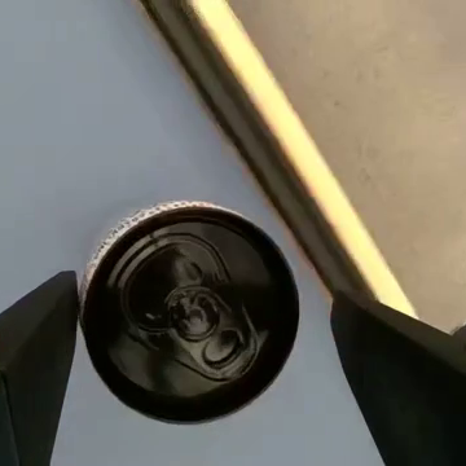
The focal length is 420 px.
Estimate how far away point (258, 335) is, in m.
0.099
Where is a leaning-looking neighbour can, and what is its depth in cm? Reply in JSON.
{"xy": [189, 293], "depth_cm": 10.0}
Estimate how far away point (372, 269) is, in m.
0.292
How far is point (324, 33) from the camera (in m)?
1.115
